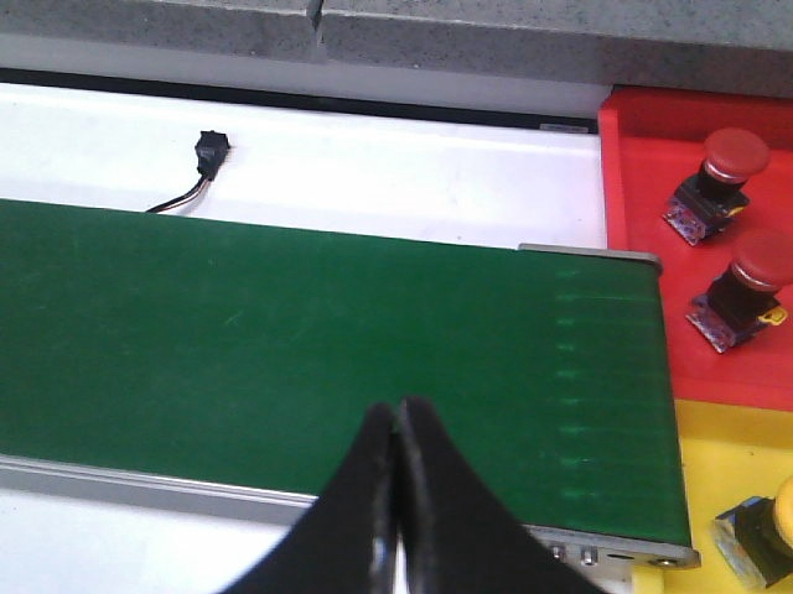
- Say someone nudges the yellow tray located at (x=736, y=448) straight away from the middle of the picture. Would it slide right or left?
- Right
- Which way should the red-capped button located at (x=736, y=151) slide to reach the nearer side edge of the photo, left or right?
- Right
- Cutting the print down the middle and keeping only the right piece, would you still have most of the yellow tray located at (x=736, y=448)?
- Yes
